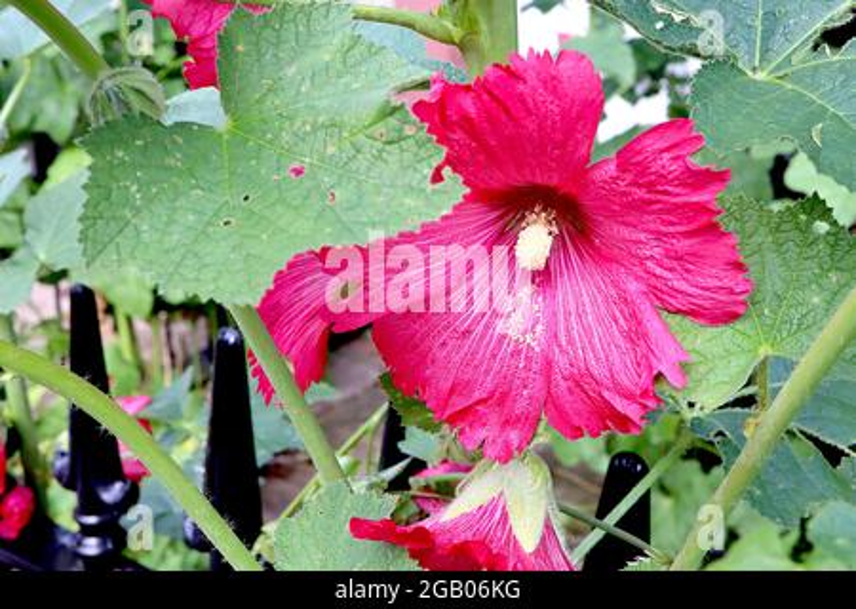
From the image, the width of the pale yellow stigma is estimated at 0.8 centimetres.
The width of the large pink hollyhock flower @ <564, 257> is 10.6 centimetres.
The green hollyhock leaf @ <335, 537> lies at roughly 41.3 centimetres from the camera.
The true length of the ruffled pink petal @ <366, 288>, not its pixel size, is 6.2 centimetres.
